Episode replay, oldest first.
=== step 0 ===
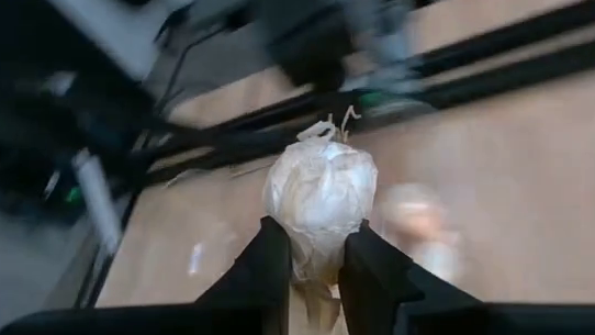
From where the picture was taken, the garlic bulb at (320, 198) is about 3.8 inches away.
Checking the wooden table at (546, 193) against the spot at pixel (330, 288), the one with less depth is the spot at pixel (330, 288).
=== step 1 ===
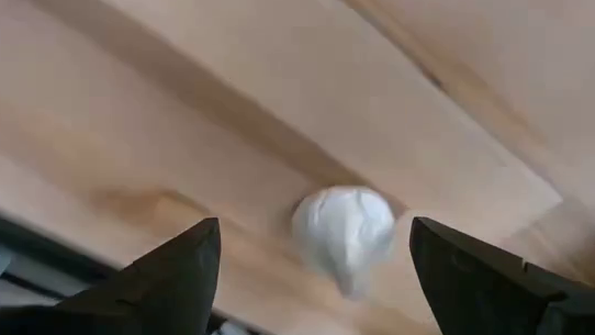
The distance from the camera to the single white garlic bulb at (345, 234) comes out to 4.2 inches.
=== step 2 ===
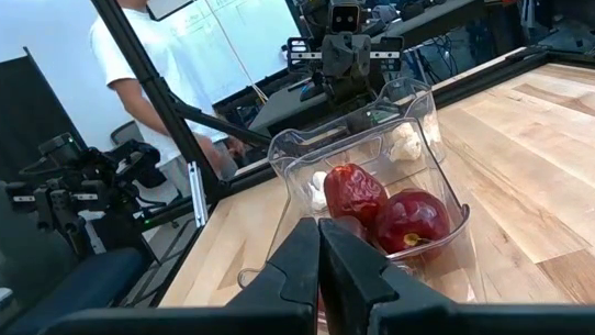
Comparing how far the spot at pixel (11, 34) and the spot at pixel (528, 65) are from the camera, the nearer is the spot at pixel (528, 65).
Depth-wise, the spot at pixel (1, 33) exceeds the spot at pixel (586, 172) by 80.8 inches.
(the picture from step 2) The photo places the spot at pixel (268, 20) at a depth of 123.2 inches.
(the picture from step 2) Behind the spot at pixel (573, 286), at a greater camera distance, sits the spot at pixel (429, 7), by 32.1 inches.
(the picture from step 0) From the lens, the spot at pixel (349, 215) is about 3.8 inches away.
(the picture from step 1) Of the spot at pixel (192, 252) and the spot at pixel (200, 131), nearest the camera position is the spot at pixel (192, 252).
